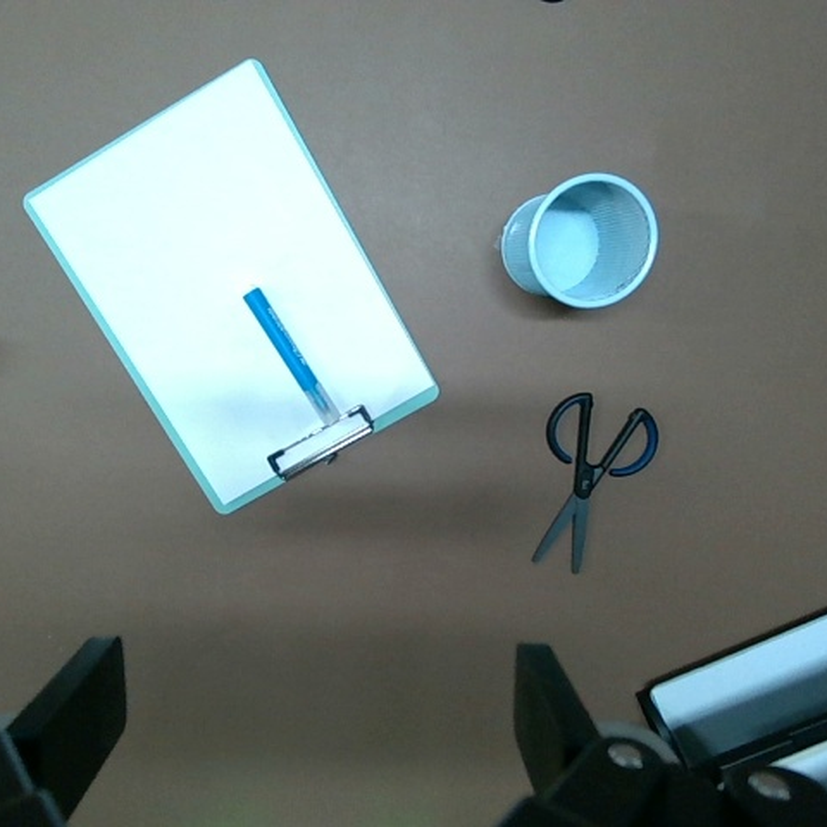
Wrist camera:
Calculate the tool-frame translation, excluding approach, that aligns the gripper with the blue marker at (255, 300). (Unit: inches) It's 3.0 in to the left and 4.3 in up in the gripper's frame.
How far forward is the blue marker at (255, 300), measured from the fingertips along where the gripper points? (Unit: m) It's 0.389 m.
